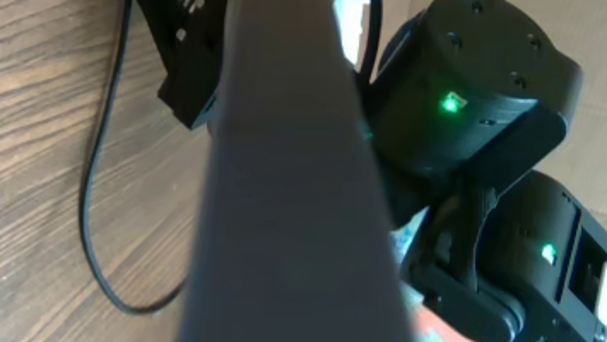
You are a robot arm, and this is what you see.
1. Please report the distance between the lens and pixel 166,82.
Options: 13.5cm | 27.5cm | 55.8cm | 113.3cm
27.5cm
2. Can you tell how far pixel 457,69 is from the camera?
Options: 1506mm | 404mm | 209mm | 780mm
209mm
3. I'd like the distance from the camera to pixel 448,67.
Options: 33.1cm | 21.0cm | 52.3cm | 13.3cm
21.0cm
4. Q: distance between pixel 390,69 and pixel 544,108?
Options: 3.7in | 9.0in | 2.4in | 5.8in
2.4in
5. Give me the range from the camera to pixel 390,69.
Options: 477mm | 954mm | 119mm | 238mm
238mm
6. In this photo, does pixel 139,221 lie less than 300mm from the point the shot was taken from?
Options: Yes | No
No
